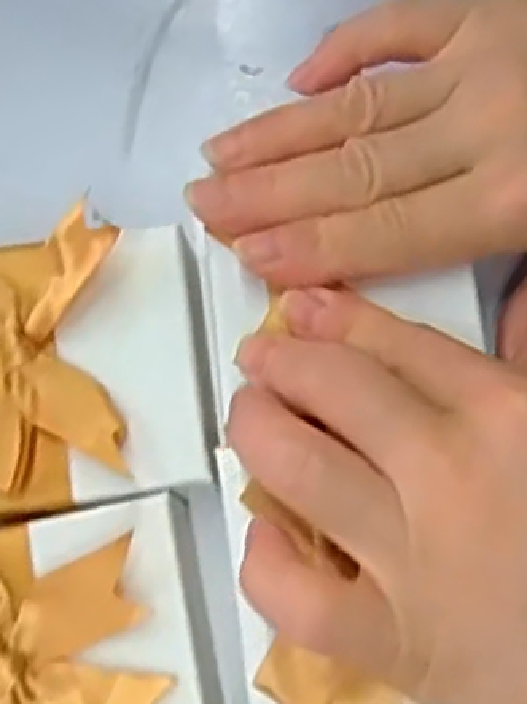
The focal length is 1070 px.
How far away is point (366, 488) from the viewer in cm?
22.2

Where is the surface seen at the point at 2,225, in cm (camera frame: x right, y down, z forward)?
(-7.5, -3.7, 31.8)

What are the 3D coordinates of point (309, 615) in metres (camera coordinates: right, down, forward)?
(0.010, 0.054, 0.218)

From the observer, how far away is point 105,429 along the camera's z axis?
0.265 metres

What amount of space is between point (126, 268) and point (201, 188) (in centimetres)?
2.8

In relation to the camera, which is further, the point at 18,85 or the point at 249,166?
the point at 18,85

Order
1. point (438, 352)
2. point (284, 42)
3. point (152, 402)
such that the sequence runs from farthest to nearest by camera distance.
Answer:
point (284, 42)
point (152, 402)
point (438, 352)

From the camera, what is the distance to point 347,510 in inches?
8.70

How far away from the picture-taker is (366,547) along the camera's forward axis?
22.1cm

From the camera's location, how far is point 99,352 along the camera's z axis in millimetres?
276

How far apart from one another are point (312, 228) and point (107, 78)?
97mm

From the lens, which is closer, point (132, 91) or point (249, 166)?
point (249, 166)

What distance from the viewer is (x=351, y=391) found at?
0.234 metres

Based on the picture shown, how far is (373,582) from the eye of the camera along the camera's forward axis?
0.222m

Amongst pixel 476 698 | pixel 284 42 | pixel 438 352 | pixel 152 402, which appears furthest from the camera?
pixel 284 42

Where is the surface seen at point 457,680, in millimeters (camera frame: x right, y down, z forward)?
(40, 68, 219)

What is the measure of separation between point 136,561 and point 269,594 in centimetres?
5.3

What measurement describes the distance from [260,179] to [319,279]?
0.099 feet

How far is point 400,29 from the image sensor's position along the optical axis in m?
0.280

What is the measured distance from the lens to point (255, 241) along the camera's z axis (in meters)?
0.271

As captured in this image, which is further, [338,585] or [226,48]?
[226,48]

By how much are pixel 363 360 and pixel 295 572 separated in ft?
0.160

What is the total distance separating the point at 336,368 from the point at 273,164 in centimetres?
6.9
